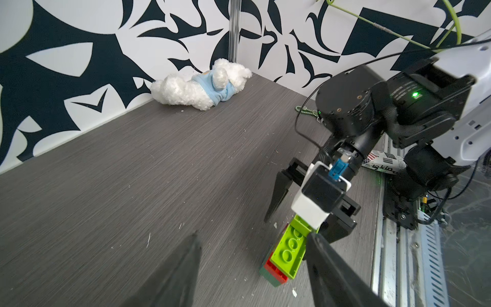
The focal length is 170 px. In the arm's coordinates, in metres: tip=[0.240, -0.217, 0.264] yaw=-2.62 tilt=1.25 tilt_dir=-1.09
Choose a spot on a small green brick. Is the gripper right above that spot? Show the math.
Small green brick: at (287, 257)
Going straight down, the gripper lands at: (233, 298)
Error right in the picture ≈ 0.059 m
Error up in the picture ≈ 0.027 m
Picture right, in the arm's axes = (cos(yaw), sin(yaw)) = (cos(-2.62), sin(-2.62)) = (-0.867, -0.498)
Picture up, in the arm's axes = (-sin(yaw), cos(yaw)) = (0.498, -0.867)
Move = error right · picture right + error up · picture up = 0.059 · (-0.867, -0.498) + 0.027 · (0.498, -0.867) = (-0.038, -0.053) m
Goal = tip + move = (0.240, -0.217) + (-0.038, -0.053) = (0.202, -0.270) m
Distance to move = √((-0.038)² + (-0.053)²) = 0.065 m
Lined up (within 0.02 m)? 0.065 ≥ 0.02, so no
